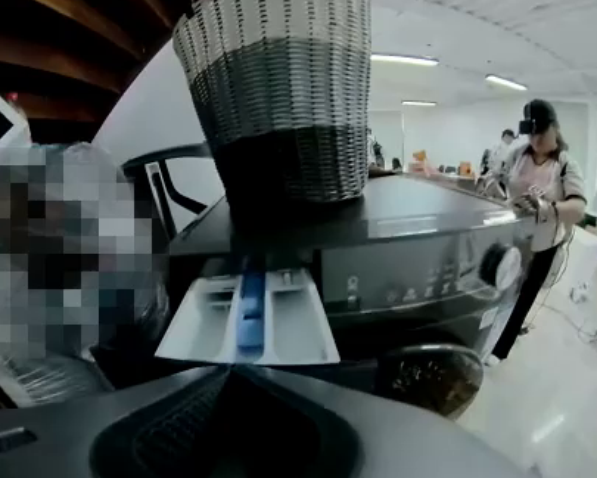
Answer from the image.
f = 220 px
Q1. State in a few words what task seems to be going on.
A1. Possibly operating a washing machine

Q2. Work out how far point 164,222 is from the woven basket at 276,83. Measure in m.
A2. 0.981 meters

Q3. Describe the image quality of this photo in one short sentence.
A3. The image is somewhat soft with wide-angle distortion, and an area on the left is pixelated.

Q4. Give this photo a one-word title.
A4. Laundry

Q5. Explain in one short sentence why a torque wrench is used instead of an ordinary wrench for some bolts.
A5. It lets the user tighten a bolt to a specified torque, which helps avoid over- or under-tightening.

